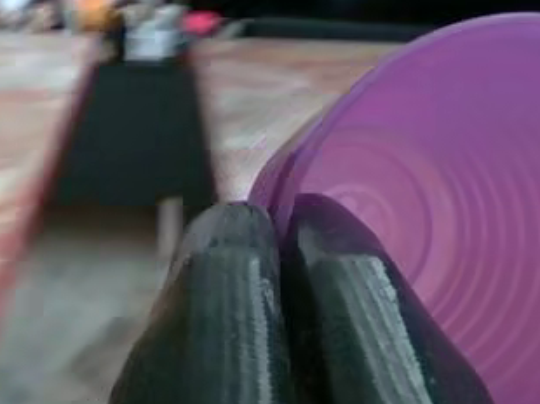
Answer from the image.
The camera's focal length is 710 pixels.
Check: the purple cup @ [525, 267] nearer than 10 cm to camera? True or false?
False

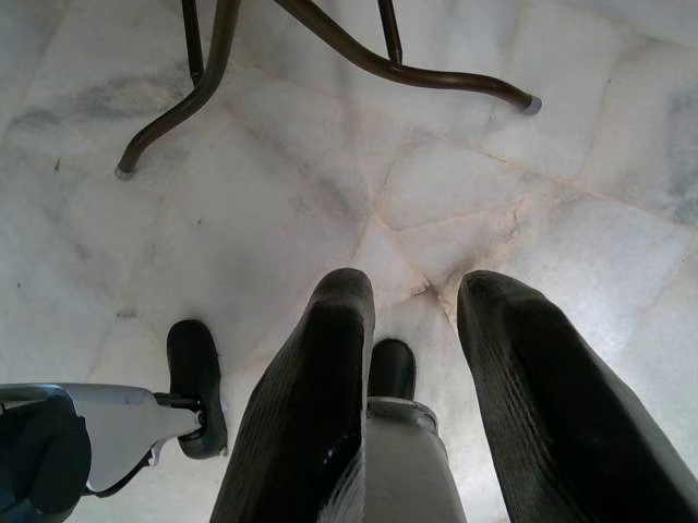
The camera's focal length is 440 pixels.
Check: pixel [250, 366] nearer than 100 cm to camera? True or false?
True

